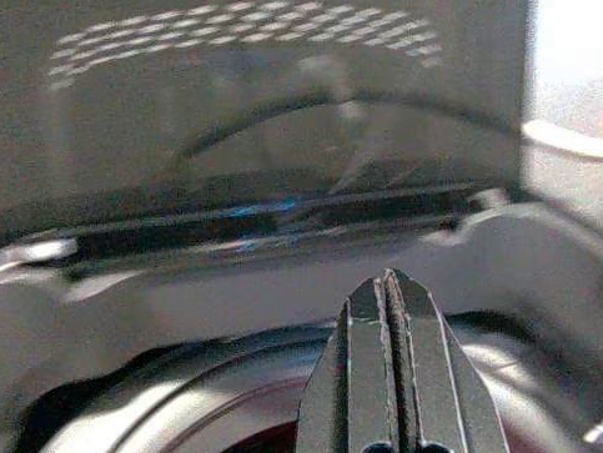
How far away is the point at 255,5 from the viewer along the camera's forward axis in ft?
1.072

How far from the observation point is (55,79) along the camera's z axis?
31.2cm

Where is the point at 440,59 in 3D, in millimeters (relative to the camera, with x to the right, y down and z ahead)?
(103, -124, 374)

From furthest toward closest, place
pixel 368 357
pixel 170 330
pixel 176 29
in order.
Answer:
pixel 170 330
pixel 176 29
pixel 368 357

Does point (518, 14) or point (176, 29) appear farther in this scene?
point (518, 14)

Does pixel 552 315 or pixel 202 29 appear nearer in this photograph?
pixel 202 29

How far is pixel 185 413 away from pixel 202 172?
0.197 m

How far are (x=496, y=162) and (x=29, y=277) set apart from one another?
35.0 cm

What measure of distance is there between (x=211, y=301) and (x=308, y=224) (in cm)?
9.0

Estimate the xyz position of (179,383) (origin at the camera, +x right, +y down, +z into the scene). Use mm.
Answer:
(-98, 127, 412)

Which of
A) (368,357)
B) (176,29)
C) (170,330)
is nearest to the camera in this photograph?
(368,357)

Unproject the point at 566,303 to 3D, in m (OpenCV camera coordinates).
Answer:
(0.193, 0.057, 0.364)

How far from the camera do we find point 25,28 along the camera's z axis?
0.297 metres

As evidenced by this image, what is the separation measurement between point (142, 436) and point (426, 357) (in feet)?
1.218

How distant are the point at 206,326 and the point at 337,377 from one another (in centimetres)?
31.4

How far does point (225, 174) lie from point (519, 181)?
0.241 metres

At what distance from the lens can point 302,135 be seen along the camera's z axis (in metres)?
0.371

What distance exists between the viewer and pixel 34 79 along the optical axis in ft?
1.013

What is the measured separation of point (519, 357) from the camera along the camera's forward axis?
1.360 ft

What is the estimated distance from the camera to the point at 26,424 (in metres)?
0.327

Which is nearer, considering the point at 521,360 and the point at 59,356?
the point at 59,356

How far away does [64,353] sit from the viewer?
339 millimetres

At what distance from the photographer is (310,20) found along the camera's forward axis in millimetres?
340
